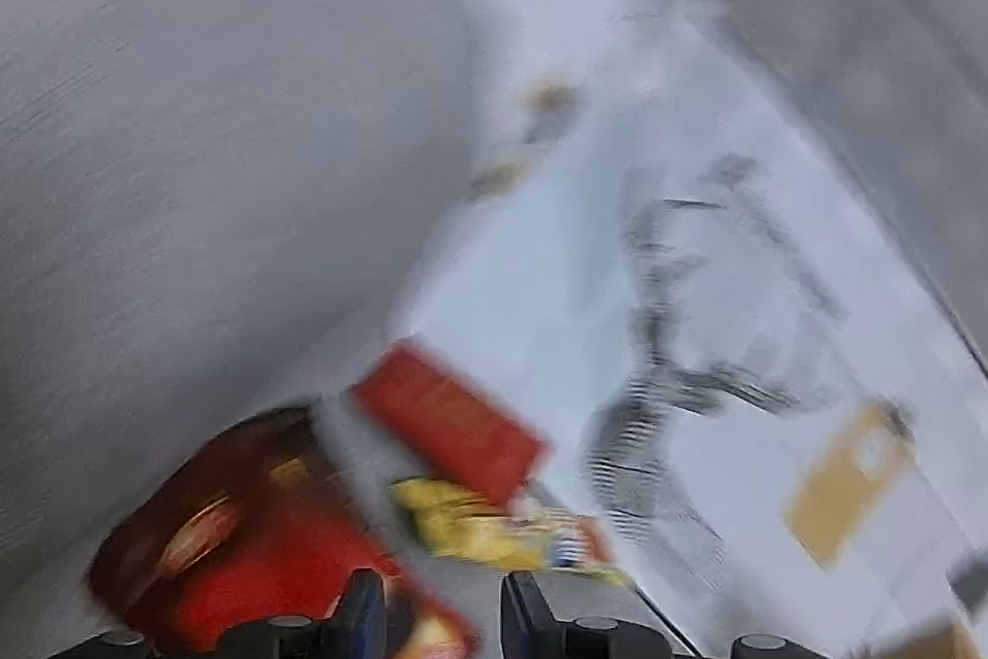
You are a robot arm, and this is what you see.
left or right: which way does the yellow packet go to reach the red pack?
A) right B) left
B
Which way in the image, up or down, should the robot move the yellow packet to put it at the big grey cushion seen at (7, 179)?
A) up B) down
A
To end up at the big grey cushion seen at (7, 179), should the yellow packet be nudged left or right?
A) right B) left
B
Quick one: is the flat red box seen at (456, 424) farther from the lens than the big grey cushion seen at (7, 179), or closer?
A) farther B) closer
A
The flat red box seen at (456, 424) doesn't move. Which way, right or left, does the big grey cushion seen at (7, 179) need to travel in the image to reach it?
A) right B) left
A
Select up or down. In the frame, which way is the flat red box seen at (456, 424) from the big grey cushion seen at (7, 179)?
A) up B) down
B
